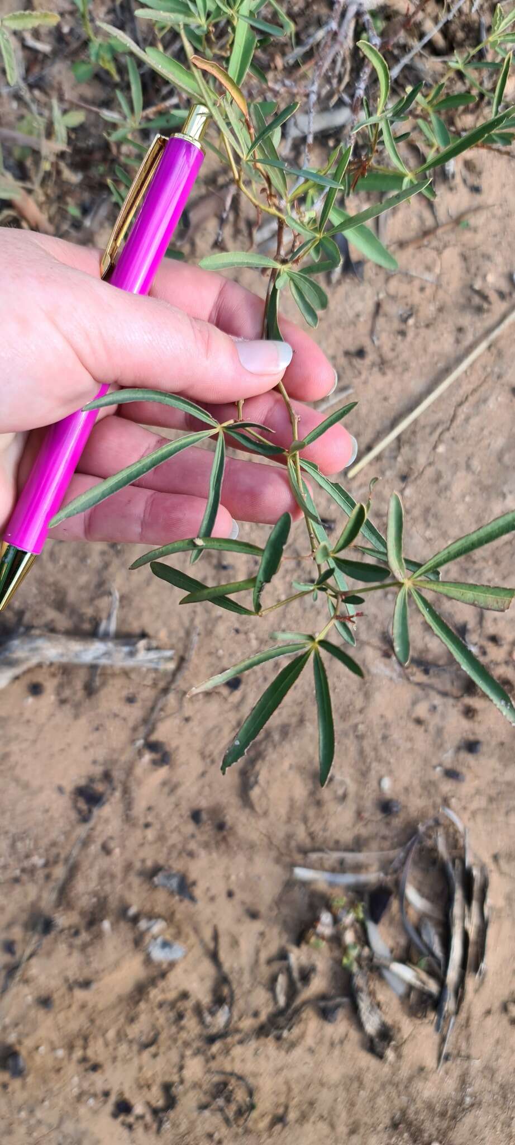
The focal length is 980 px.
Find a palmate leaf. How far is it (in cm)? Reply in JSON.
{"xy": [127, 476], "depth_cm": 23.3}
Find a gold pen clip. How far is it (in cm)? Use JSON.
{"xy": [133, 202], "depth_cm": 27.0}
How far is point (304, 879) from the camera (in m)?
0.326
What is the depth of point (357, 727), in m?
0.334
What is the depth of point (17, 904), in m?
0.329
